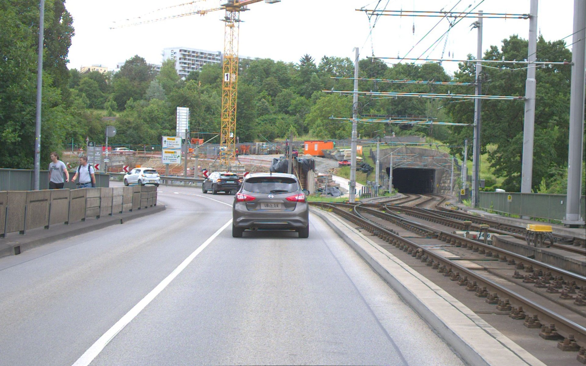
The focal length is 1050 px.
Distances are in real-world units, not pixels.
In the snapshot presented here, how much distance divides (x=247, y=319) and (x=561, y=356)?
10.5 ft

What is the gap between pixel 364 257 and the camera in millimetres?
18775

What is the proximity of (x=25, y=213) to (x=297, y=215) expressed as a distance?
624cm

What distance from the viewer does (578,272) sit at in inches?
684

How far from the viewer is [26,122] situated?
31.6 m

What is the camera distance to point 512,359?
25.9 ft

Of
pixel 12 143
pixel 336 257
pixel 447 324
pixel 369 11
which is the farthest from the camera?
pixel 369 11

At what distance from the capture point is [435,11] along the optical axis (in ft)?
140

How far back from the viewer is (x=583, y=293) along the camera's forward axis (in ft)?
44.9

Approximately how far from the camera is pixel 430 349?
8.89 meters

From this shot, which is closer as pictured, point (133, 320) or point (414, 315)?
point (133, 320)

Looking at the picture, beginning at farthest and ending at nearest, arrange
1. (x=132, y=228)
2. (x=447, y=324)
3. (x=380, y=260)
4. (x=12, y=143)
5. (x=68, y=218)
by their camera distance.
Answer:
(x=12, y=143), (x=132, y=228), (x=68, y=218), (x=380, y=260), (x=447, y=324)

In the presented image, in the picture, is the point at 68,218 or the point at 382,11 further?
the point at 382,11

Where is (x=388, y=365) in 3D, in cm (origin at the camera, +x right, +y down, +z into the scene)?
(77, 145, 820)

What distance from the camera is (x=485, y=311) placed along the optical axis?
11.8m

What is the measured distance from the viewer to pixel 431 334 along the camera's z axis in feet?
32.2

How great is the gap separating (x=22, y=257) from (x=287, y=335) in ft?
28.8

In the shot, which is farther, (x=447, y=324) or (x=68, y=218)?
(x=68, y=218)

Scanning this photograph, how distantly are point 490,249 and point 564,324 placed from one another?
1124 cm

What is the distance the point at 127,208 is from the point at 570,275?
61.9 feet

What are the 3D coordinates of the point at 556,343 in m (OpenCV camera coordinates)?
(2.46, 1.51, 9.68)

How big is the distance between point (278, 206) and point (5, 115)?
12028 millimetres

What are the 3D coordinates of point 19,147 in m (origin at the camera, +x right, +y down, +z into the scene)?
(-8.27, -0.97, 31.79)
